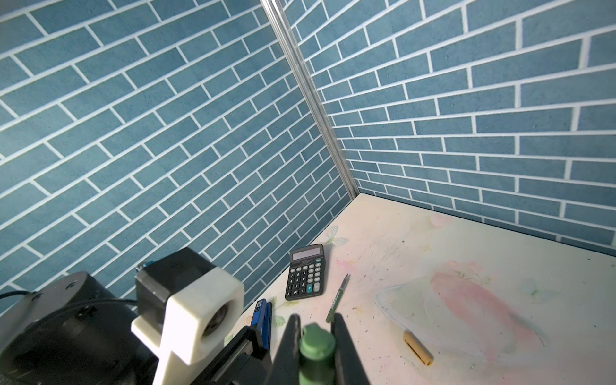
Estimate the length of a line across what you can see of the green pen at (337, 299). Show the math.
Physical span ≈ 12.3 cm
Opposite edges: (328, 322), (347, 274)
Span in the image = √((347 - 328)² + (322 - 274)²) = 52 px
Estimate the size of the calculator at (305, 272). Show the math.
Physical span ≈ 14.5 cm
Opposite edges: (304, 297), (307, 246)
Span in the image = √((307 - 304)² + (297 - 246)²) = 51 px
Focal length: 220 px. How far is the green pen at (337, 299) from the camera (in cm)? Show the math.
Distance = focal length · physical span / span in the image = 220 · 12.3 / 52 = 52.0 cm
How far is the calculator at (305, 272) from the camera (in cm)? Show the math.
Distance = focal length · physical span / span in the image = 220 · 14.5 / 51 = 62.5 cm
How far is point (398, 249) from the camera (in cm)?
56.9
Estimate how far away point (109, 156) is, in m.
0.473
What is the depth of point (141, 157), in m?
0.503
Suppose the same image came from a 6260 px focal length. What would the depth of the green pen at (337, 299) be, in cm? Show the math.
Distance = focal length · physical span / span in the image = 6260 · 12.3 / 52 = 1480.7 cm
